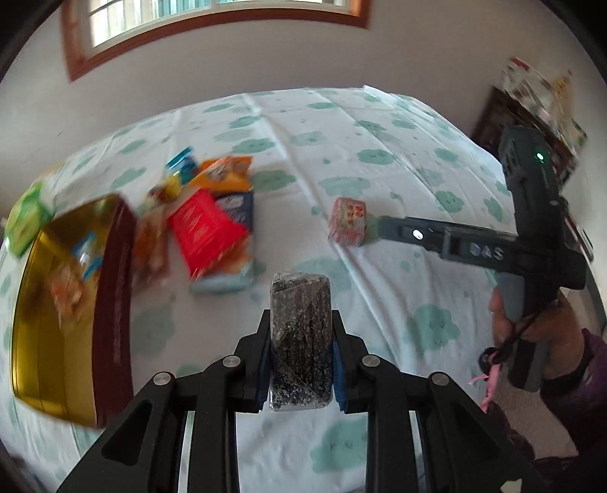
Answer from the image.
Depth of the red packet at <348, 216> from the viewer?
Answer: 8.8 inches.
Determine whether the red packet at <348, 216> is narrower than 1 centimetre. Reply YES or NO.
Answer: NO
